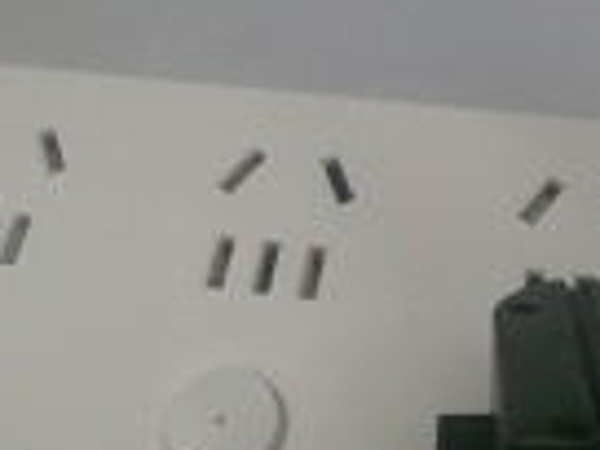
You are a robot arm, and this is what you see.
Seen from the camera, which is farther off, pixel x=288, y=227 or pixel x=518, y=333?
=> Pixel x=288, y=227.
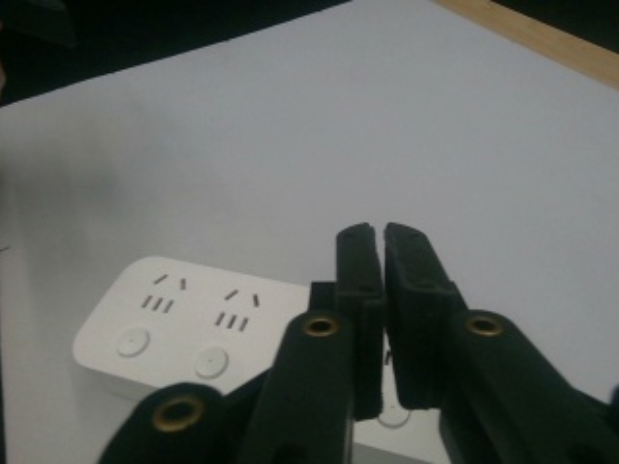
Seen from the camera, which is farther off, pixel x=66, y=213 or pixel x=111, y=296?
=> Pixel x=66, y=213.
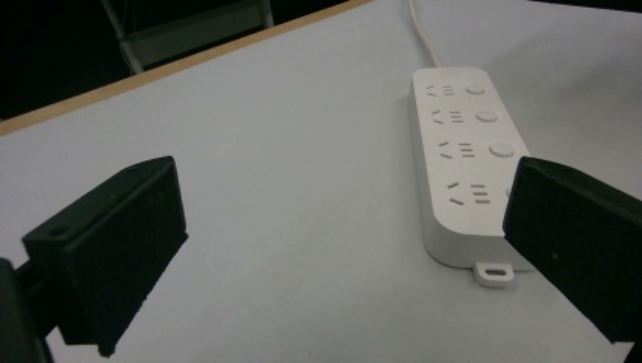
Seen from the camera, which is farther off, pixel x=288, y=297 or pixel x=591, y=17?
=> Pixel x=591, y=17.
